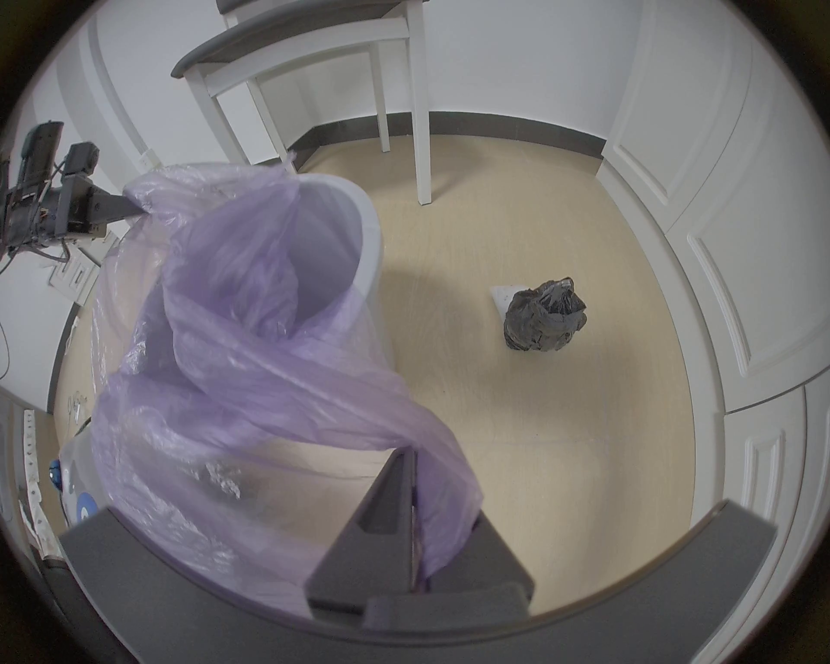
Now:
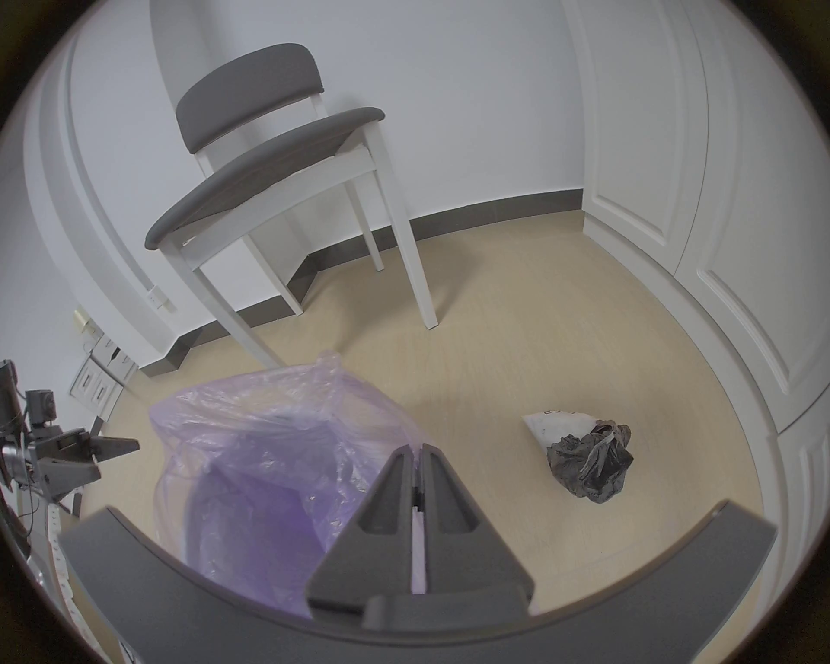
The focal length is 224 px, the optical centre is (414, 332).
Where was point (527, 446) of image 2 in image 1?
[487, 315]
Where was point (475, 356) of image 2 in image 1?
[458, 234]
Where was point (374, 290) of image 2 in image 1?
[375, 167]
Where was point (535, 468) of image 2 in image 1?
[490, 335]
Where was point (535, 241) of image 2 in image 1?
[547, 165]
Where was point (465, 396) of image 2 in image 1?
[440, 262]
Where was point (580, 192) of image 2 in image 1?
[603, 142]
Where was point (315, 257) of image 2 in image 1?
[320, 132]
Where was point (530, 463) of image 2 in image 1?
[486, 329]
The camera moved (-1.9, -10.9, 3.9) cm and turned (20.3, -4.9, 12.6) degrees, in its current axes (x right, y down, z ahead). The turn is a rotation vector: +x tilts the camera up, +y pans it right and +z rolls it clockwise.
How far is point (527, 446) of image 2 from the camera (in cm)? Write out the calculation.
In image 1: (487, 315)
Lens distortion: too large to triangulate
Depth ~ 30.3 cm
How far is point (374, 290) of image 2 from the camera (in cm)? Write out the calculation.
In image 1: (375, 167)
Lens distortion: too large to triangulate
Depth ~ 70.6 cm
